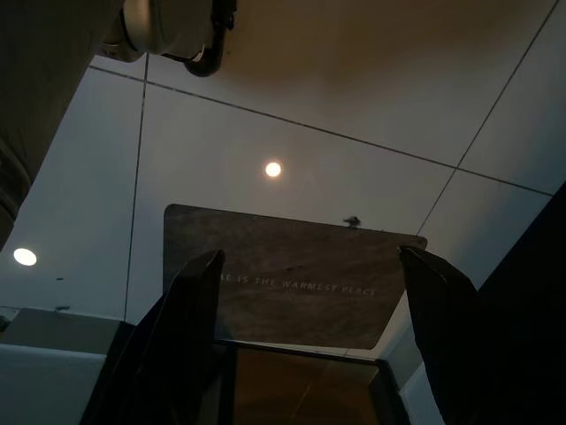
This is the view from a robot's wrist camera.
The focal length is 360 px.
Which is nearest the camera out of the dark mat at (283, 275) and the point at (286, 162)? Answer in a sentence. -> Of the dark mat at (283, 275) and the point at (286, 162), nearest the camera position is the point at (286, 162).
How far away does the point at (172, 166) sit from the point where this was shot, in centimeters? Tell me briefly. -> The point at (172, 166) is at a depth of 66.2 centimeters.
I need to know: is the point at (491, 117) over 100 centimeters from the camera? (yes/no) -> no
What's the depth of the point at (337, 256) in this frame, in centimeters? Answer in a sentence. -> Relative to the camera, the point at (337, 256) sits at a depth of 78.6 centimeters.
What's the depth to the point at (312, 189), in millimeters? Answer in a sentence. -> The camera sees the point at (312, 189) at a depth of 701 millimeters.
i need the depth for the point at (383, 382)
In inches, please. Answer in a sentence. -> Measured from the camera, the point at (383, 382) is 37.0 inches away.
